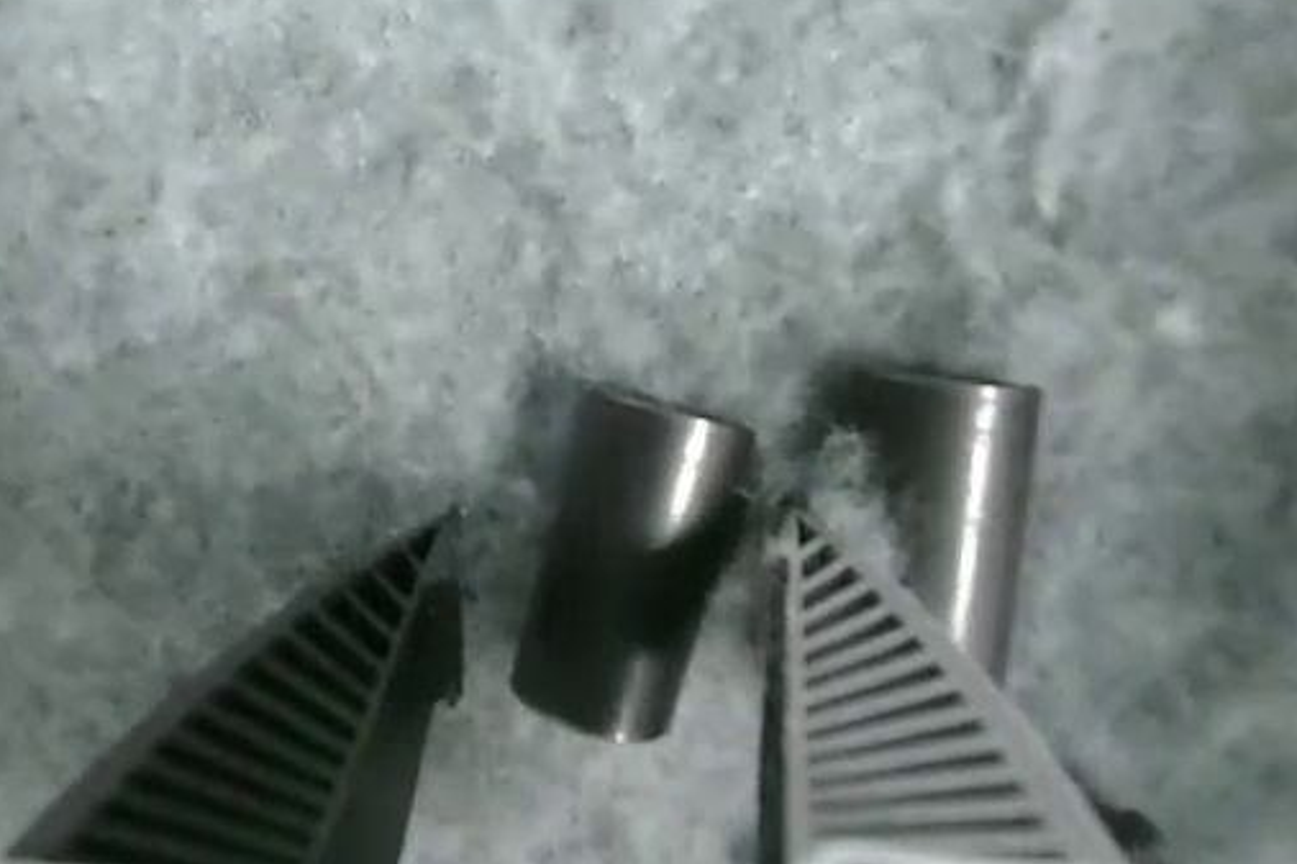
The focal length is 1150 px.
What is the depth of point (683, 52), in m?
0.134
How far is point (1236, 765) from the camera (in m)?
0.126
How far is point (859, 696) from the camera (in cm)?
9.4
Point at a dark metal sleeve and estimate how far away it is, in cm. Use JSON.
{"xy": [629, 557], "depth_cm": 12.1}
